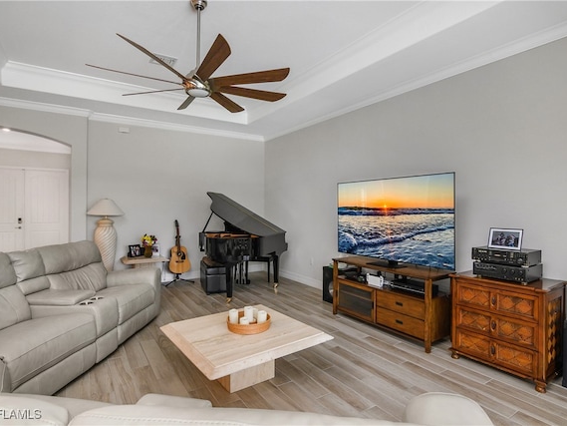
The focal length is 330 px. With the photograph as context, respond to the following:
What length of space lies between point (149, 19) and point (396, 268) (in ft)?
11.3

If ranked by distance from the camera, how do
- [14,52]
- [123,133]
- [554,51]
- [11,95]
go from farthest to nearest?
[123,133], [11,95], [14,52], [554,51]

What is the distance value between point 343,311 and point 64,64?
4559 mm

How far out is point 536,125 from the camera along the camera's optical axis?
283cm

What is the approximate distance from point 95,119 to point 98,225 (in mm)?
1716

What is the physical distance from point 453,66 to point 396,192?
141cm

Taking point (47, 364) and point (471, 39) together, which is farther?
point (471, 39)

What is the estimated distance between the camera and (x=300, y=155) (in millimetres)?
5842

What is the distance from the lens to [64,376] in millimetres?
2446

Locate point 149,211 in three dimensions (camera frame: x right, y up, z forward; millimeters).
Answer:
(-2347, 35, 5861)

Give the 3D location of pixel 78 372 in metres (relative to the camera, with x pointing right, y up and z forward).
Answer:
(-1.58, -1.23, 2.59)

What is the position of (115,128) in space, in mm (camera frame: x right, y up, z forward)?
(-2795, 1408, 5547)

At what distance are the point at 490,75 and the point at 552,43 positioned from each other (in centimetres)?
50

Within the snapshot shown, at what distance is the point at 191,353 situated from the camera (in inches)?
87.1

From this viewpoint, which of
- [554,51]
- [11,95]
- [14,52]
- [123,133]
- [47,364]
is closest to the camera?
[47,364]

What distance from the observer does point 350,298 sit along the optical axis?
3.88 m

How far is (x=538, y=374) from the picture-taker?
2367mm

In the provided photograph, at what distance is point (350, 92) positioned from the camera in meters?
4.15

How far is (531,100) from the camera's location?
2862 millimetres

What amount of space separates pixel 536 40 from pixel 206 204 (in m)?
5.29

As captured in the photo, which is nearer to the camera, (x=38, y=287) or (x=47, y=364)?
(x=47, y=364)

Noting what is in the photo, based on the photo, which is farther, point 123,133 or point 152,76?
point 123,133

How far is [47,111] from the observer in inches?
193
